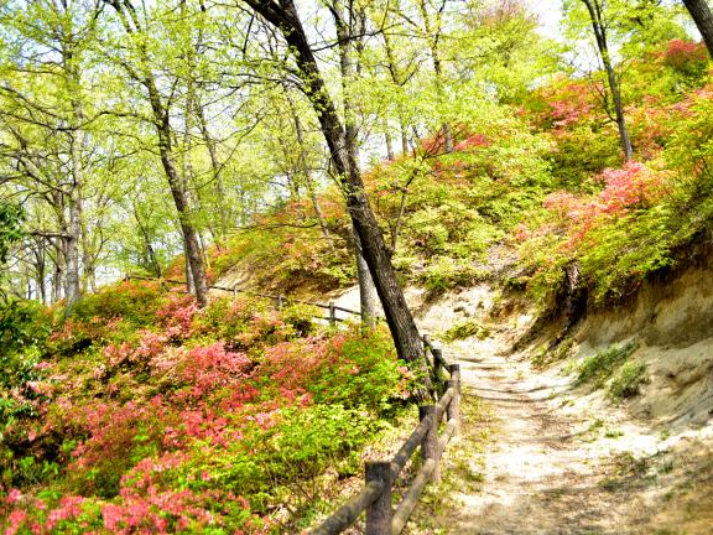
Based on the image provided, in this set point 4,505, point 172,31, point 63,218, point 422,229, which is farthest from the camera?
point 63,218

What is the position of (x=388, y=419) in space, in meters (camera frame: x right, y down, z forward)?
(0.58, 2.81, 8.63)

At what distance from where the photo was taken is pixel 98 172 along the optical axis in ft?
55.0

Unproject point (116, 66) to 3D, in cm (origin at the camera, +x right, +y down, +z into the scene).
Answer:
(-621, -521, 1211)

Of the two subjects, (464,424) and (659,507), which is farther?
(464,424)

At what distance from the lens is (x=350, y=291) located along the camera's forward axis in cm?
2184

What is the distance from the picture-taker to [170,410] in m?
9.34

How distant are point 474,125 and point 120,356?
11507mm

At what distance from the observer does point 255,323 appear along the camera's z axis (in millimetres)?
14076

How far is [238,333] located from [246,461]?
26.2 feet

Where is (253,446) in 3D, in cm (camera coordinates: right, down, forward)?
(-147, 255, 664)

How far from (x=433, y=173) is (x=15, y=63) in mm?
12378

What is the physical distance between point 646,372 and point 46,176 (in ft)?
71.9

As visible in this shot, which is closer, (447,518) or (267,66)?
(447,518)

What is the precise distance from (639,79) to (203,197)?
18.4 metres

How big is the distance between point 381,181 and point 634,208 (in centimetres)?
555

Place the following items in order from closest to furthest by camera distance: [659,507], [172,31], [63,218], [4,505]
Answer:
[659,507] → [4,505] → [172,31] → [63,218]

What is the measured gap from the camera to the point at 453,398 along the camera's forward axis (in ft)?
25.6

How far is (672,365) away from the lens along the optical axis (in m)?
7.09

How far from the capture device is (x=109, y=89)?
13.6 metres

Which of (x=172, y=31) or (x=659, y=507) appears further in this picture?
(x=172, y=31)

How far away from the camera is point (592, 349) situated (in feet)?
33.3

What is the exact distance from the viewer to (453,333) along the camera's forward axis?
17.1m
